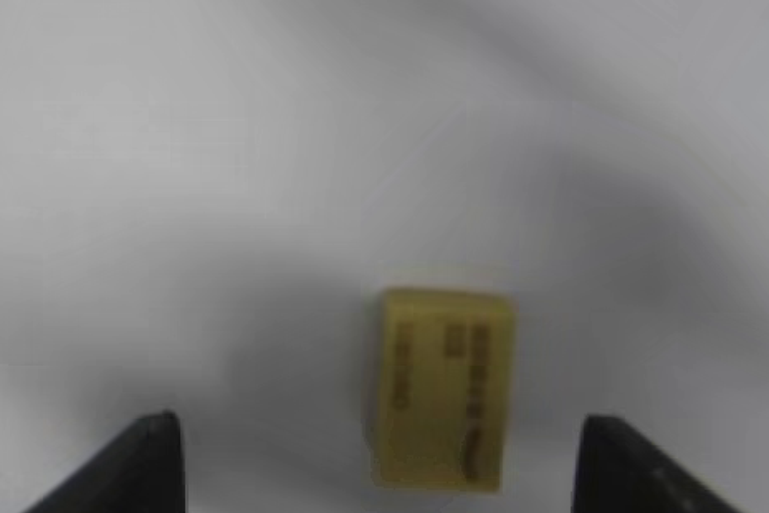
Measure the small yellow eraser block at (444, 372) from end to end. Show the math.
Actual size ≈ 3.4 cm
Edge pixels: (437, 488), (449, 291)
Size in the image = √((449 - 437)² + (488 - 291)²) = 197 px
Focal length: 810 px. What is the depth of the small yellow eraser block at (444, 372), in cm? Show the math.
Depth = focal length × actual size / size in the image = 810 × 3.4 / 197 = 14.0 cm
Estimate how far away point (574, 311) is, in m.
0.14
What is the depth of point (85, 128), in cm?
13.3
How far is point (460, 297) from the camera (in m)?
0.14
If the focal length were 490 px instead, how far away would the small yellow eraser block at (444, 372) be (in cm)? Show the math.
Depth = focal length × actual size / size in the image = 490 × 3.4 / 197 = 8.5 cm
